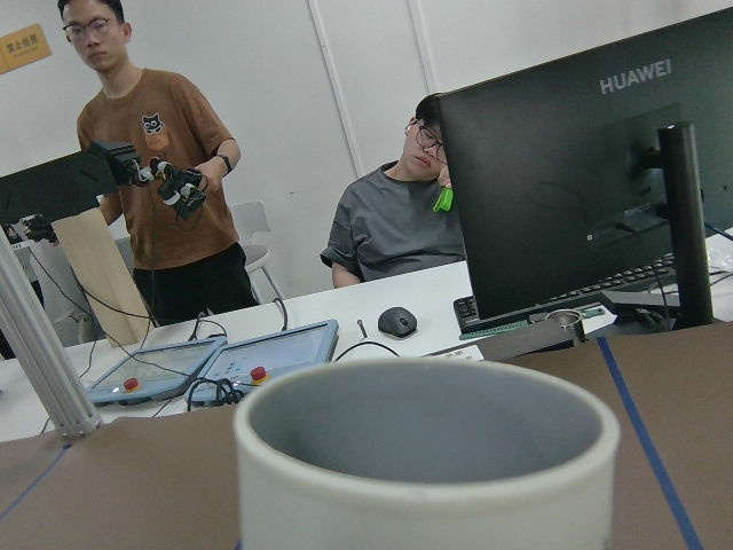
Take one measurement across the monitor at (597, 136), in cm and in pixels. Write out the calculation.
Real size ≈ 31.2 cm
Edge pixels: (573, 55), (636, 265)
Size in the image = √((636 - 573)² + (265 - 55)²) = 219 px
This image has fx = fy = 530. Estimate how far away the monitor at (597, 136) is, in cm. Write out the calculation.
Distance = focal length × real size / size in the image = 530 × 31.2 / 219 = 75.5 cm
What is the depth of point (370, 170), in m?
2.578
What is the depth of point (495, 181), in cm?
68.5
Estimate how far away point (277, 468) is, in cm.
10.0
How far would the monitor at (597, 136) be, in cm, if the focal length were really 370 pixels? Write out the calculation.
Distance = focal length × real size / size in the image = 370 × 31.2 / 219 = 52.7 cm
